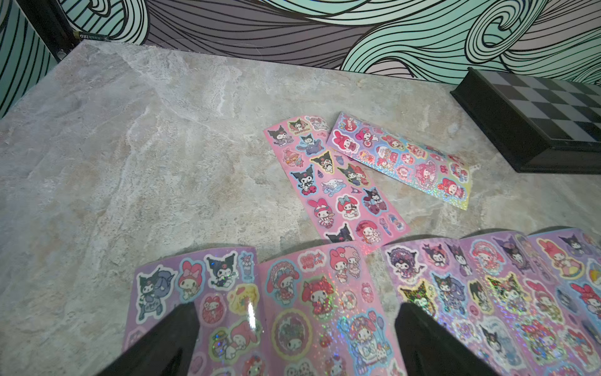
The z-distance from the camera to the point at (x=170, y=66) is 30.2 centimetres.
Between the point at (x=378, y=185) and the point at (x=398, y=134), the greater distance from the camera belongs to the point at (x=398, y=134).
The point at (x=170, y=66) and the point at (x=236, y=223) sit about 26.0 centimetres from each other.
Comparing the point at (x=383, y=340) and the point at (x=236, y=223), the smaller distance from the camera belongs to the point at (x=383, y=340).
